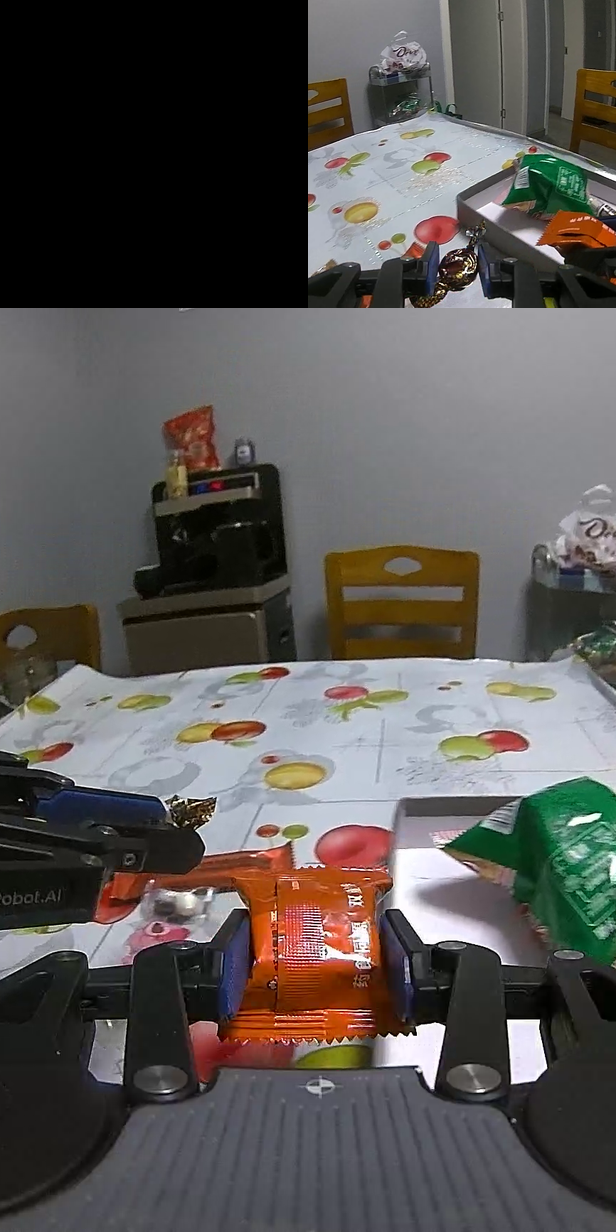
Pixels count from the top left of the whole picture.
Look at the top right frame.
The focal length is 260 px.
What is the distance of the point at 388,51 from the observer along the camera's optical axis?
4.433ft

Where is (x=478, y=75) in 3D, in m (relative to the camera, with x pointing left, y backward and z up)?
(-0.180, -2.713, 0.850)

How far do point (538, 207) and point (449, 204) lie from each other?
0.132m

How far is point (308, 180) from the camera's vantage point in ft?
1.527

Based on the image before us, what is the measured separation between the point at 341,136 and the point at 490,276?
4.494 ft

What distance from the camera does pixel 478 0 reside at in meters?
2.354

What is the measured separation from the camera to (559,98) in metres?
3.328

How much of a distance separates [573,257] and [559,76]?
11.335 feet

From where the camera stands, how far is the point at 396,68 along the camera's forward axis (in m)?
1.331

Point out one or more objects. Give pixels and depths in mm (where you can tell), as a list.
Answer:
- grey tray (469,202)
- fruit-print tablecloth (312,197): 406 mm
- brown-and-gold wrapped candy (458,267): 124 mm

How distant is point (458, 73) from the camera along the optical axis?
2.891 m

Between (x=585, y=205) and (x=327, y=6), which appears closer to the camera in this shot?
(x=585, y=205)

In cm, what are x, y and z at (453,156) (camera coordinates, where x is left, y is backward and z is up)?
(1.7, -52.0, -0.6)

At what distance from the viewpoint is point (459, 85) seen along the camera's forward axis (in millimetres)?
2933

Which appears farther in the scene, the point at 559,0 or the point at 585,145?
the point at 559,0

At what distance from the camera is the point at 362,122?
4.980 feet

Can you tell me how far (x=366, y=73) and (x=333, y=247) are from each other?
1364 millimetres

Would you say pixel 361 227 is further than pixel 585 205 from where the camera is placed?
Yes
